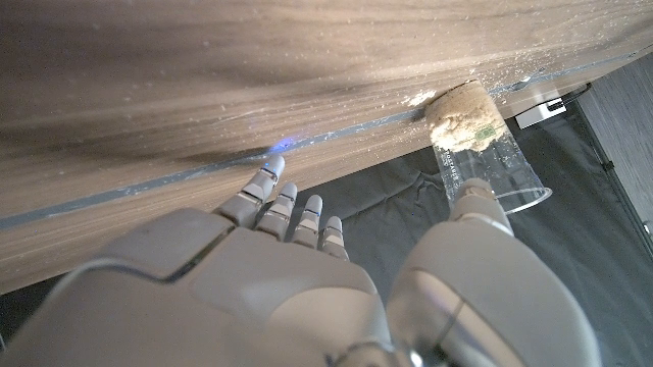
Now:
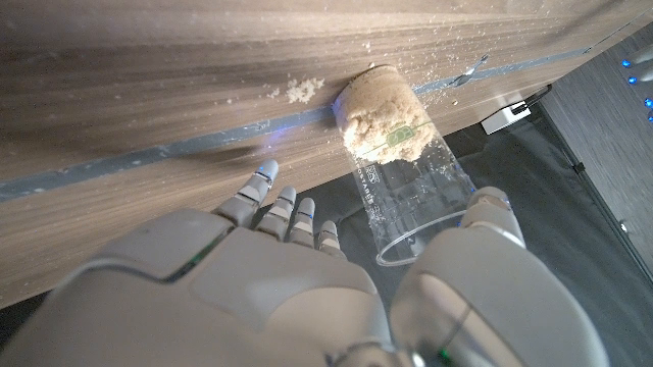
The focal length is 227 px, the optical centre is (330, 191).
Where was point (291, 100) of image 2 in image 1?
[410, 104]
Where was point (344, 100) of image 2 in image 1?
[440, 104]
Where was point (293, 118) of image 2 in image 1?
[400, 115]
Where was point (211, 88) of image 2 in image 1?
[382, 99]
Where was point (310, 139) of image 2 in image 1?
[396, 129]
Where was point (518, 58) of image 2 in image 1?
[568, 67]
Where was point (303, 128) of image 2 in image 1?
[399, 122]
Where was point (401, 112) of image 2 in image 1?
[486, 116]
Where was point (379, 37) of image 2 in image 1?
[481, 65]
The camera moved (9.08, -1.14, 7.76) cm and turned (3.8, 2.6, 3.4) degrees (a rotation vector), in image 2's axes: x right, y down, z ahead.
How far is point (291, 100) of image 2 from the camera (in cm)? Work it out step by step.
In image 1: (410, 104)
Lens distortion: small, but non-square pixels can throw off triangulation
Depth ~ 15.6 cm
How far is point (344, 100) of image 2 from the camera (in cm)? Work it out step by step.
In image 1: (440, 104)
Lens distortion: small, but non-square pixels can throw off triangulation
Depth ~ 17.4 cm
